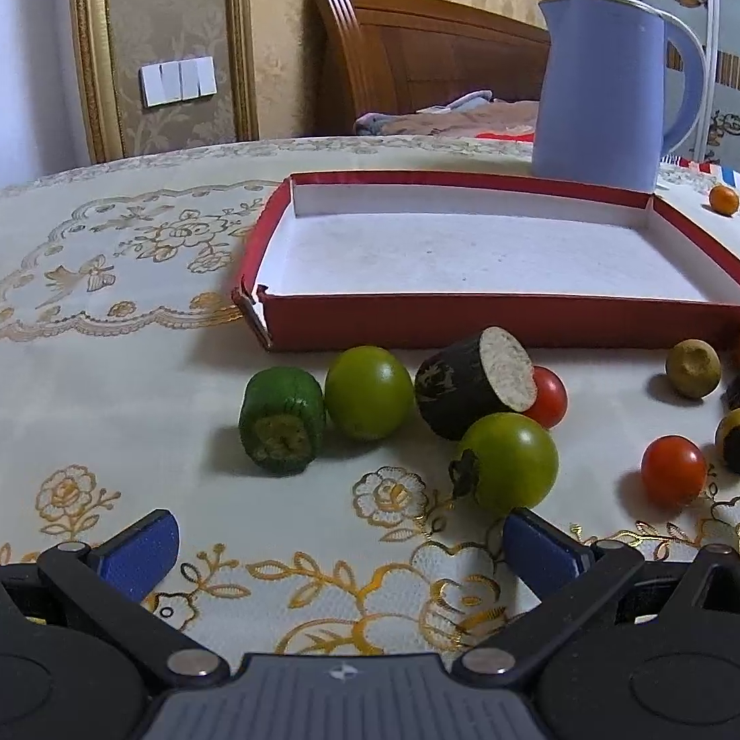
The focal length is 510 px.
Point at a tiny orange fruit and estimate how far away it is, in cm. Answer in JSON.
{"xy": [722, 196], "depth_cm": 46.3}
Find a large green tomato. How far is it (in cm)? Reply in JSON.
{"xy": [509, 460], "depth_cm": 14.8}
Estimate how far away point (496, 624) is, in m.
0.13
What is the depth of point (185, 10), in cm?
78.1
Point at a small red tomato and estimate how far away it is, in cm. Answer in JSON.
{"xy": [673, 466], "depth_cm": 15.1}
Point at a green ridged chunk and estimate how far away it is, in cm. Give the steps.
Pixel: (281, 417)
Edge pixels: (272, 472), (291, 367)
Size in the image = sqrt((291 - 272)**2 + (472 - 367)**2) = 107 px
Physical size ~ 3.8 cm
Distance = focal length * physical size / size in the image = 510 * 3.8 / 107 = 18.1 cm
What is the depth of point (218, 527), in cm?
16.0
